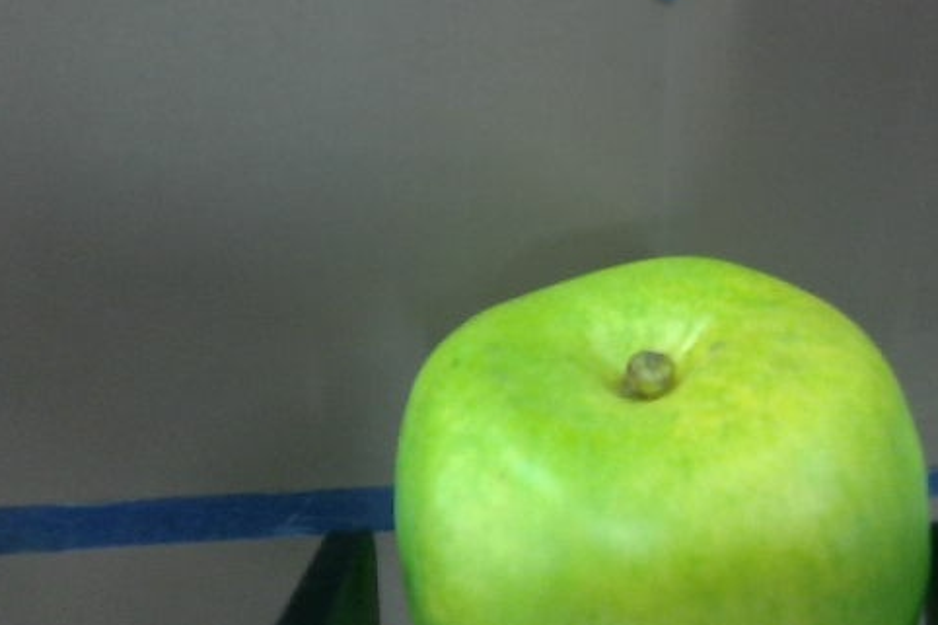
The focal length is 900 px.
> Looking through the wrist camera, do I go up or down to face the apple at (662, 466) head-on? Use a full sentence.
To point straight at the apple at (662, 466), the robot's hand shifts in its camera picture up.
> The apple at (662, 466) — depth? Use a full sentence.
The range from the camera to the apple at (662, 466) is 12.0 centimeters.
